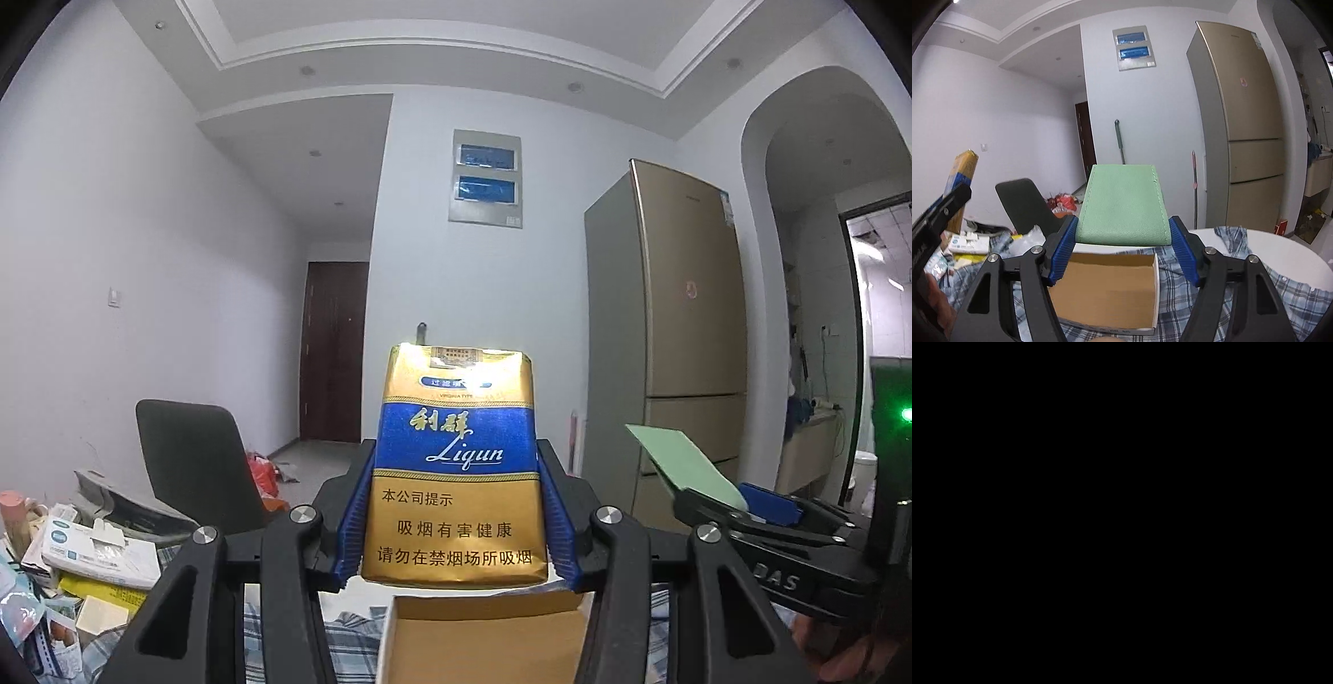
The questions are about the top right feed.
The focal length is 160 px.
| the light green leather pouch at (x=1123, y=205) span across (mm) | 67 |
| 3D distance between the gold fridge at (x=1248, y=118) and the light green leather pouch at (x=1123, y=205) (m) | 0.992 |
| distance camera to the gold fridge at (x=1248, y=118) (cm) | 68.4 |
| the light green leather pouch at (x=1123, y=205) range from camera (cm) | 12.9 |
